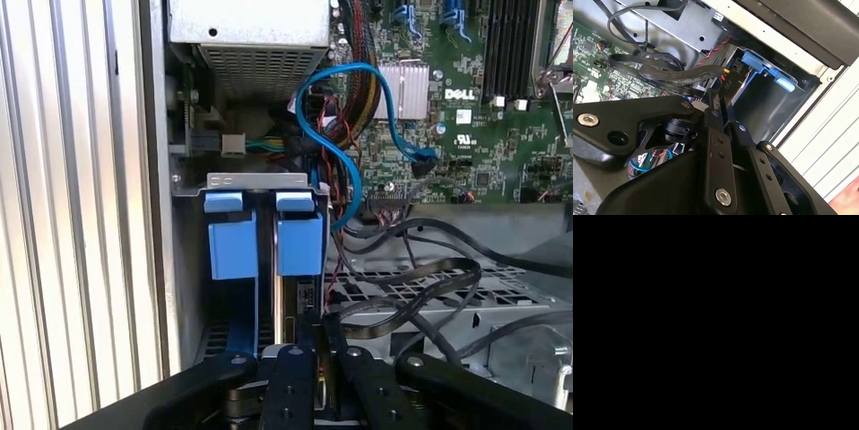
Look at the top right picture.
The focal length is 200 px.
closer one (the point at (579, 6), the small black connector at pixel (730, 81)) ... the small black connector at pixel (730, 81)
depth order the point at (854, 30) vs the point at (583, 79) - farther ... the point at (583, 79)
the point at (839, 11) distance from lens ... 13 cm
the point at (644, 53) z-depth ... 28 cm
